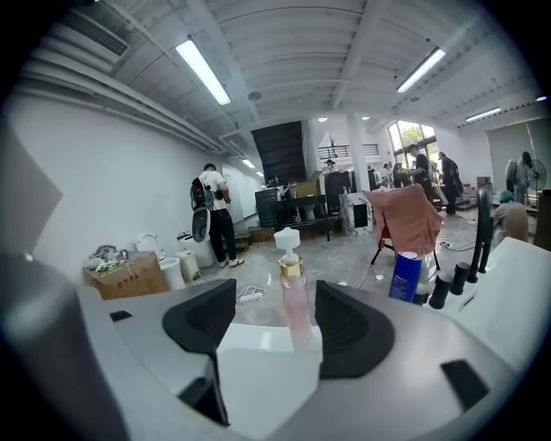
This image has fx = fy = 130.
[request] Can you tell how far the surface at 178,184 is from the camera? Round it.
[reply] Maybe 7 ft.
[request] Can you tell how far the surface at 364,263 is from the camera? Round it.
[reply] Maybe 4 ft.
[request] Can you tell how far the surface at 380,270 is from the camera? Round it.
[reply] Maybe 4 ft.
